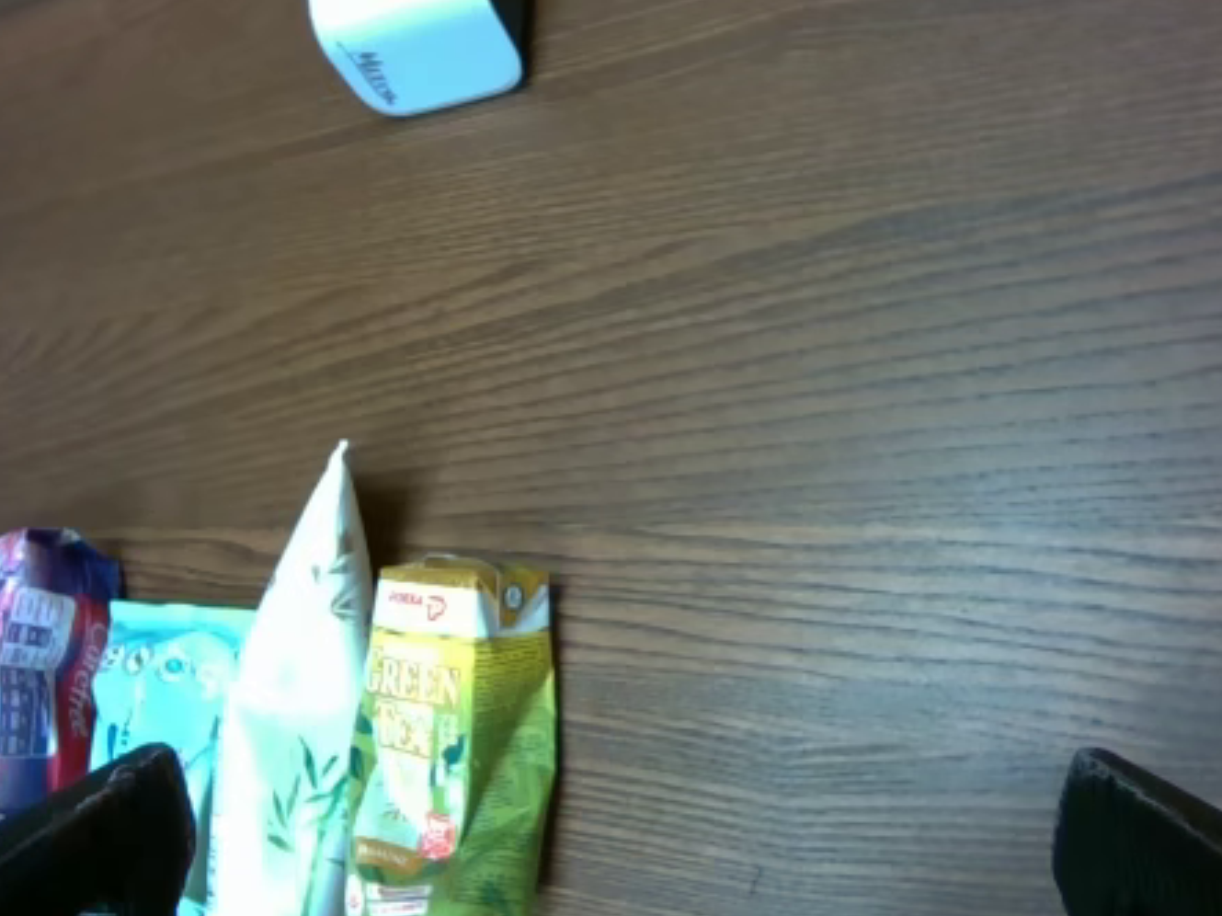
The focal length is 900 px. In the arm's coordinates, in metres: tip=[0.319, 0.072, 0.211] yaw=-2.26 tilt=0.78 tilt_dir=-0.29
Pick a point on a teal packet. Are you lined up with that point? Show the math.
Teal packet: pixel (169, 666)
Where the gripper would land if it went straight down: (862, 746)
Error right in the picture ~ -0.284 m
Error up in the picture ~ 0.028 m
Picture right, in the arm's axes = (cos(yaw), sin(yaw)) = (cos(-2.26), sin(-2.26)) = (-0.636, -0.772)
Picture up, in the arm's axes = (-sin(yaw), cos(yaw)) = (0.772, -0.636)
Move = error right * picture right + error up * picture up = -0.284 * (-0.636, -0.772) + 0.028 * (0.772, -0.636) = (0.202, 0.201) m
Goal = tip + move = (0.319, 0.072) + (0.202, 0.201) = (0.521, 0.273) m
Distance to move = sqrt(0.202**2 + 0.201**2) = 0.285 m
Lined up (within 0.02 m)? 0.285 >= 0.02, so no
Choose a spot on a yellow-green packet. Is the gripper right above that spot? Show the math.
Yellow-green packet: pixel (456, 715)
Where the gripper would land if it went straight down: (862, 746)
Error right in the picture ~ -0.130 m
Error up in the picture ~ 0.008 m
Picture right, in the arm's axes = (cos(yaw), sin(yaw)) = (cos(-2.26), sin(-2.26)) = (-0.636, -0.772)
Picture up, in the arm's axes = (-sin(yaw), cos(yaw)) = (0.772, -0.636)
Move = error right * picture right + error up * picture up = -0.130 * (-0.636, -0.772) + 0.008 * (0.772, -0.636) = (0.089, 0.095) m
Goal = tip + move = (0.319, 0.072) + (0.089, 0.095) = (0.408, 0.167) m
Distance to move = sqrt(0.089**2 + 0.095**2) = 0.130 m
Lined up (within 0.02 m)? 0.130 >= 0.02, so no
